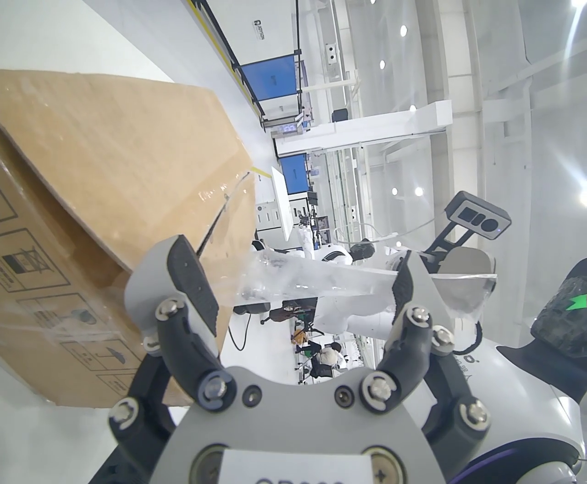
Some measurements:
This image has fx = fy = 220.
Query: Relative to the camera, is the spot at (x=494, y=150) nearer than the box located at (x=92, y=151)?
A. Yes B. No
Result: B
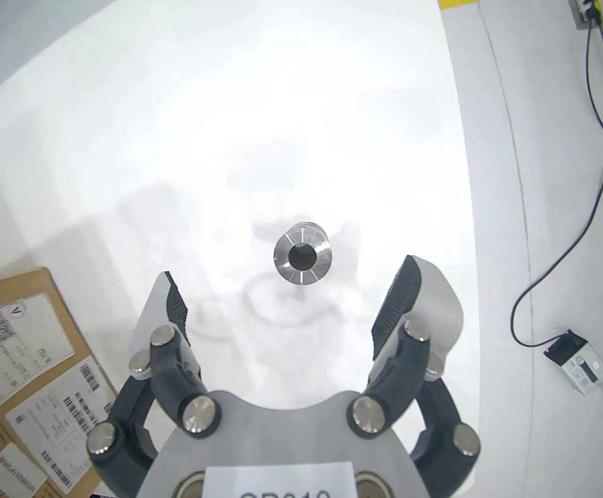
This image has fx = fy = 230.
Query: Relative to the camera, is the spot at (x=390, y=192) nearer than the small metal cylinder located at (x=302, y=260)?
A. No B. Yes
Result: A
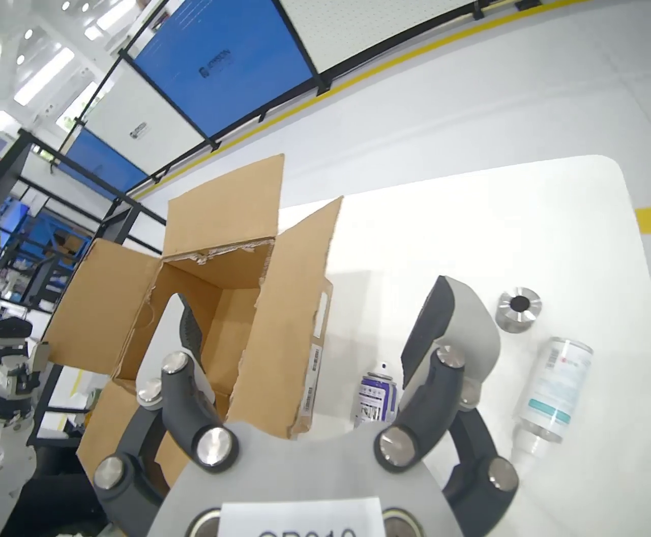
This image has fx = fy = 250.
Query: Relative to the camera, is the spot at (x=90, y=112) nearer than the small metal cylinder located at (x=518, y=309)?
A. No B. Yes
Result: A
